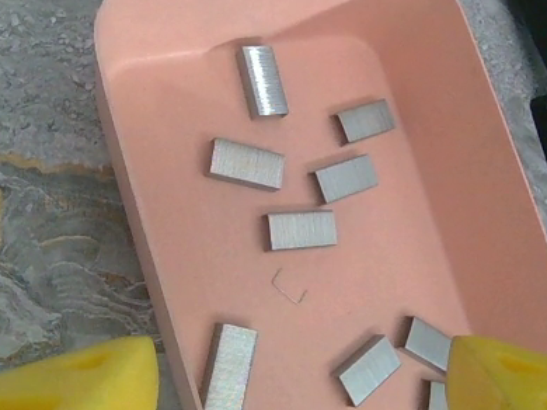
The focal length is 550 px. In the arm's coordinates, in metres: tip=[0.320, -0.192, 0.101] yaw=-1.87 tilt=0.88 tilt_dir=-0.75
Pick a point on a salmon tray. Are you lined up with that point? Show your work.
Salmon tray: at (161, 104)
Where the gripper would land, going straight down: (186, 359)
Error right in the picture ~ -0.010 m
Error up in the picture ~ 0.079 m
Picture right, in the arm's axes = (cos(yaw), sin(yaw)) = (cos(-1.87), sin(-1.87)) = (-0.295, -0.956)
Picture up, in the arm's axes = (-sin(yaw), cos(yaw)) = (0.956, -0.295)
Move = error right * picture right + error up * picture up = -0.010 * (-0.295, -0.956) + 0.079 * (0.956, -0.295) = (0.078, -0.014) m
Goal = tip + move = (0.320, -0.192) + (0.078, -0.014) = (0.398, -0.206) m
Distance to move = sqrt(0.078**2 + (-0.014)**2) = 0.079 m
Lined up (within 0.02 m)? 0.079 >= 0.02, so no
